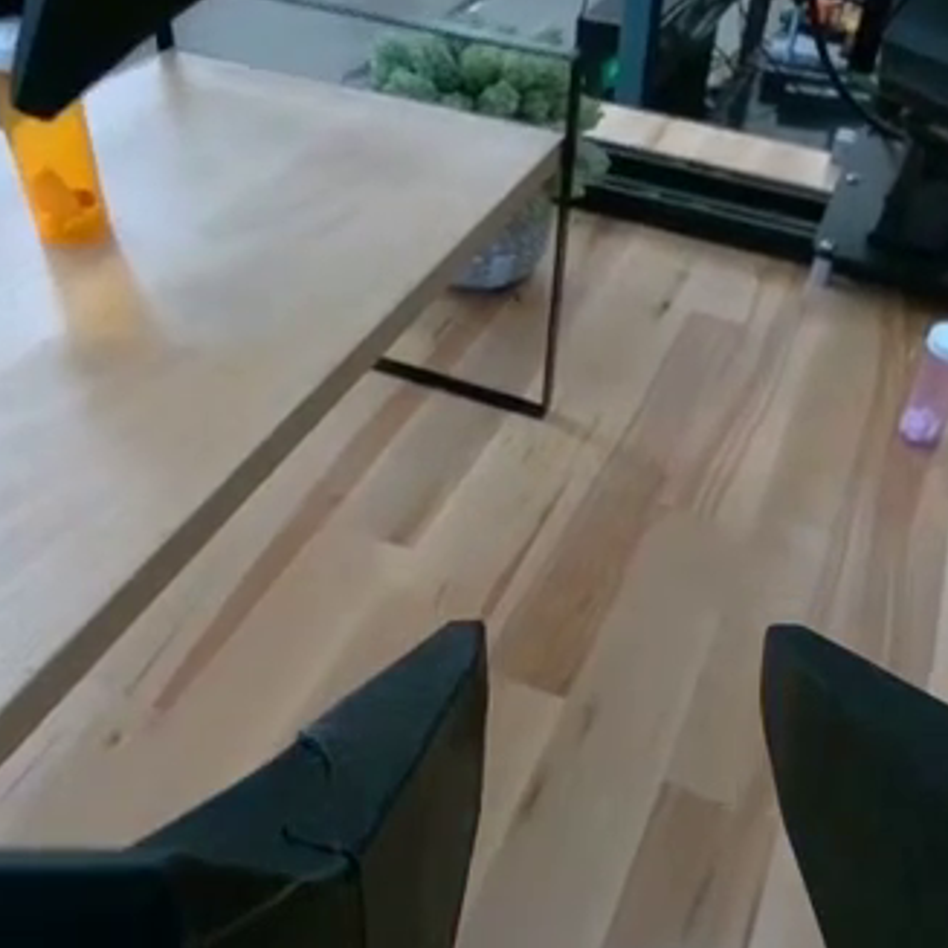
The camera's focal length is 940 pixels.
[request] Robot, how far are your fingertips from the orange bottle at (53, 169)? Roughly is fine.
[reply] approx. 11 in
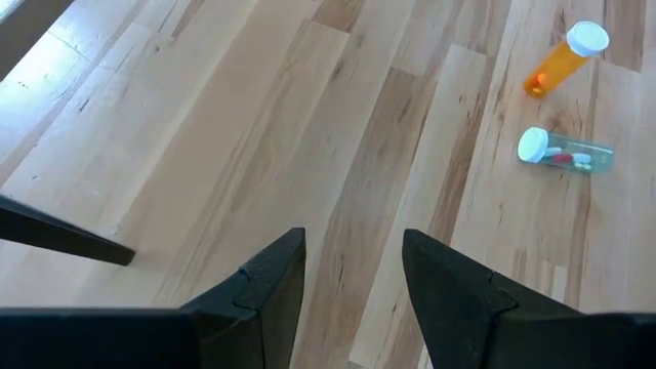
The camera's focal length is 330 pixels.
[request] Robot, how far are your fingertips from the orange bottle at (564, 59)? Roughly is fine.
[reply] approx. 10 in
